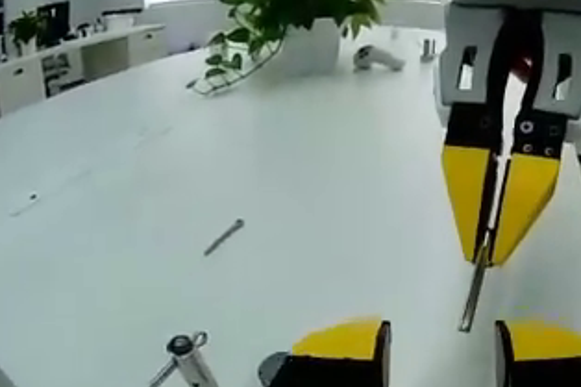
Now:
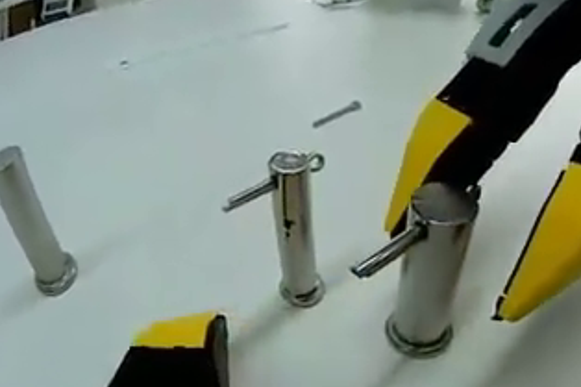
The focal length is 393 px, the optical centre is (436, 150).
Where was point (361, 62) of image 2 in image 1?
[242, 164]
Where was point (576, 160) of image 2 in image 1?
moved
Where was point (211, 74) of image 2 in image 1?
[111, 203]
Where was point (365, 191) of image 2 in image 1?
[257, 316]
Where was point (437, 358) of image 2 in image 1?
out of view
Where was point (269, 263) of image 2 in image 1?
out of view
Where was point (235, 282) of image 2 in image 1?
out of view
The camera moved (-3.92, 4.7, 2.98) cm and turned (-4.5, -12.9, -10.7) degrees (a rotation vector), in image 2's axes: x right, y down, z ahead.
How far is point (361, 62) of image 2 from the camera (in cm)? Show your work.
In image 1: (242, 164)
Lens distortion: too large to triangulate
Estimated depth ≈ 41.8 cm
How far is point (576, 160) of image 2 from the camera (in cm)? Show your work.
In image 1: it moved, so can't triangulate
Estimated depth ≈ 10.5 cm
